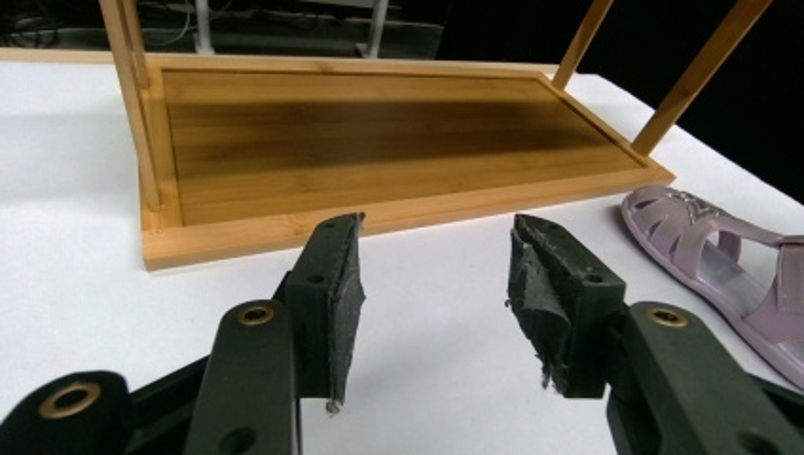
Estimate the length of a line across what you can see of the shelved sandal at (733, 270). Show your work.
Actual size ≈ 6.0 cm
Opposite edges: (708, 299), (770, 231)
Apparent size = √((770 − 708)² + (299 − 231)²) = 92 px
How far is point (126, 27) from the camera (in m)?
0.165
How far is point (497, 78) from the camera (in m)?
0.495
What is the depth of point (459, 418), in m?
0.195
